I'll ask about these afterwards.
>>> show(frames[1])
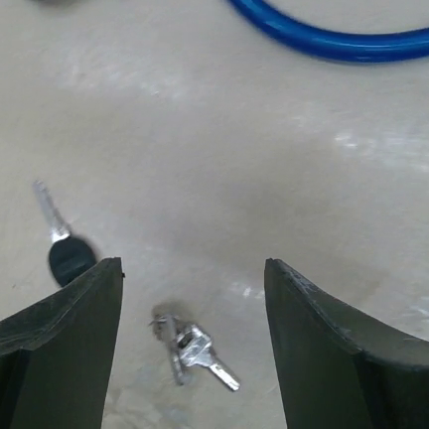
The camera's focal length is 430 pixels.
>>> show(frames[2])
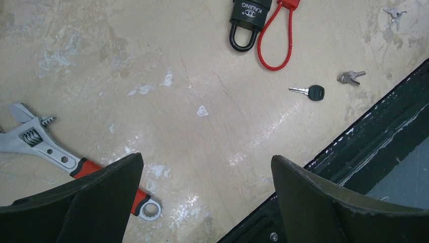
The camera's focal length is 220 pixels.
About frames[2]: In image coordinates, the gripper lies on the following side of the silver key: left.
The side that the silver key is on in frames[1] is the left.
